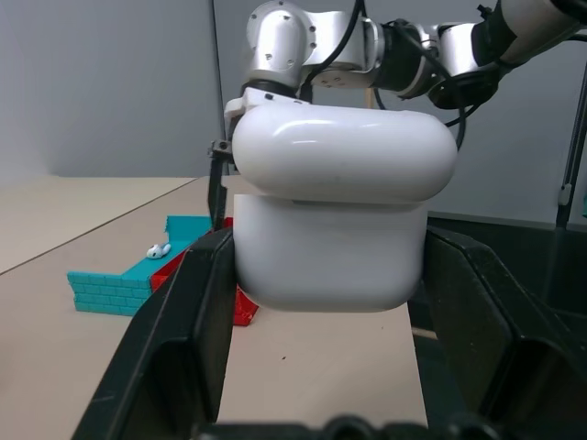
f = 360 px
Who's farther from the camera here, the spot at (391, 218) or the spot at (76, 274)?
Of the spot at (391, 218) and the spot at (76, 274), the one farther from the camera is the spot at (76, 274).

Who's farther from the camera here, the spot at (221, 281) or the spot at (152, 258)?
Of the spot at (221, 281) and the spot at (152, 258), the one farther from the camera is the spot at (152, 258).

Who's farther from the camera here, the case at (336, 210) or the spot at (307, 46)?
Of the case at (336, 210) and the spot at (307, 46), the one farther from the camera is the spot at (307, 46).

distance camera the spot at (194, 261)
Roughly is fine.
Looking through the camera, the spot at (194, 261) is about 0.08 meters away.

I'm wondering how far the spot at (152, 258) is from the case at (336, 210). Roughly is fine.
In the real scene, the case at (336, 210) and the spot at (152, 258) are separated by 0.32 meters, point to point.

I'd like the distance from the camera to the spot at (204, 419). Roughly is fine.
The image puts the spot at (204, 419) at a depth of 0.07 meters.

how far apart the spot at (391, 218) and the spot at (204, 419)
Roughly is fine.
The segment joining the spot at (391, 218) and the spot at (204, 419) has a length of 0.06 meters.

